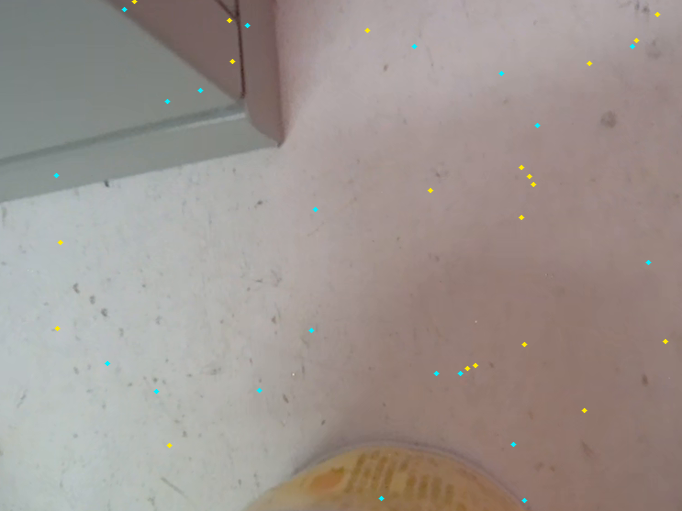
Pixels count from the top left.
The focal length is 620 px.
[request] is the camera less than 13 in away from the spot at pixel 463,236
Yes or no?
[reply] yes
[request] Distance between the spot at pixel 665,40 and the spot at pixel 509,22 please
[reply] 1.3 in
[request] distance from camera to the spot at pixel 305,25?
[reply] 6.2 in
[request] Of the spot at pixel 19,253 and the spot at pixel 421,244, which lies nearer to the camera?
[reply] the spot at pixel 421,244
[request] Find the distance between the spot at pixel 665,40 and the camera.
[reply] 5.2 in
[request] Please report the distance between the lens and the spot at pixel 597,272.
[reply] 5.1 in
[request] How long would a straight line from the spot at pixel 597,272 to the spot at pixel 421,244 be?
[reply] 1.5 in
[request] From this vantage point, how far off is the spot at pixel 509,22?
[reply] 5.6 in
